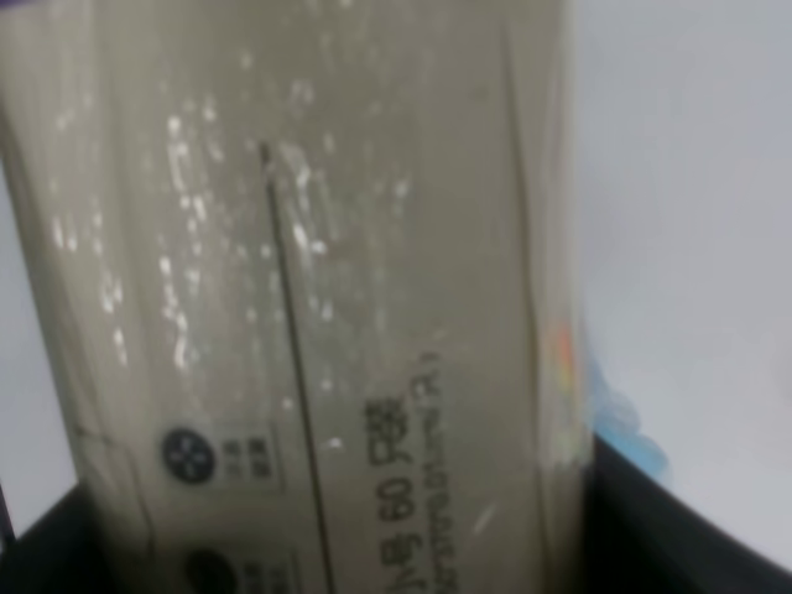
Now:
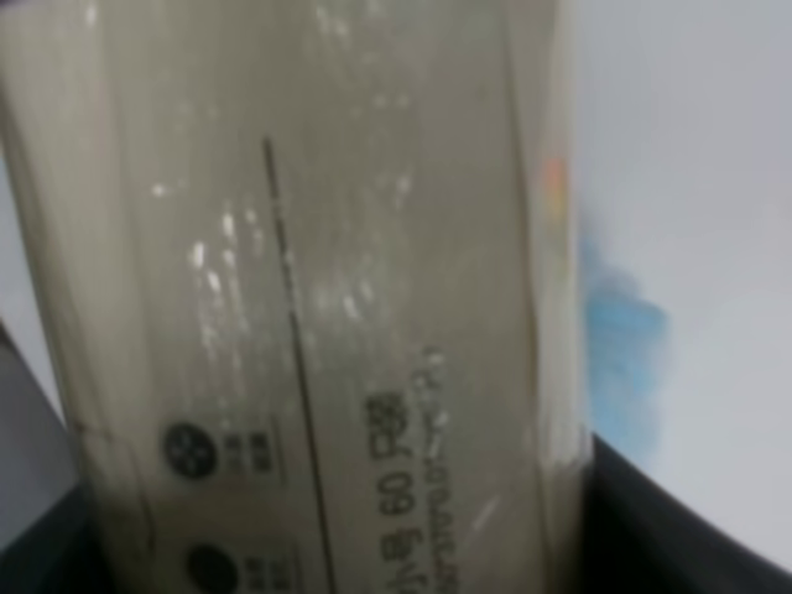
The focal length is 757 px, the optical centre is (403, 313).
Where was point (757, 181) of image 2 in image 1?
[727, 330]
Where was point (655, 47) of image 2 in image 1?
[655, 181]
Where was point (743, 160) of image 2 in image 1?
[717, 307]
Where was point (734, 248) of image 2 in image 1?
[695, 389]
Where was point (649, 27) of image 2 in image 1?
[653, 162]
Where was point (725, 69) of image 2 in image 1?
[716, 219]
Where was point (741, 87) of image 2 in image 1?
[728, 238]
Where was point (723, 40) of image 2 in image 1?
[719, 191]
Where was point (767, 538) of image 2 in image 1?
out of view
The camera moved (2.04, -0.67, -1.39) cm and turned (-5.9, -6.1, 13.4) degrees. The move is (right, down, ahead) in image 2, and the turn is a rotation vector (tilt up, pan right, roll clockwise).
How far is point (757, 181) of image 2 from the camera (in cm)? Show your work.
Match in image 1: (727, 330)
Lens distortion: small
Corrected for the turn = (727, 330) rotated by (5.9, 6.1, -13.4) degrees = (815, 161)
Disparity in x = 815 − 757 = 58 px
Pixels from centre = 815 − 403 = 412 px
Depth = (focal length × move right − pixels from centre × move ahead) ÷ disparity = (757 × 2.04 − 412 × (-1.39)) ÷ 58 = (1544.28 − (-572.68)) ÷ 58 = 2116.96 ÷ 58 = 36.5 cm
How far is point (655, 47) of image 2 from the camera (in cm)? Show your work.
Match in image 1: (655, 181)
Lens distortion: small
Corrected for the turn = (655, 181) rotated by (5.9, 6.1, -13.4) degrees = (706, 23)
Disparity in x = 706 − 655 = 51 px
Pixels from centre = 706 − 403 = 303 px
Depth = (focal length × move right − pixels from centre × move ahead) ÷ disparity = (757 × 2.04 − 303 × (-1.39)) ÷ 51 = (1544.28 − (-421.17)) ÷ 51 = 1965.45 ÷ 51 = 38.5 cm
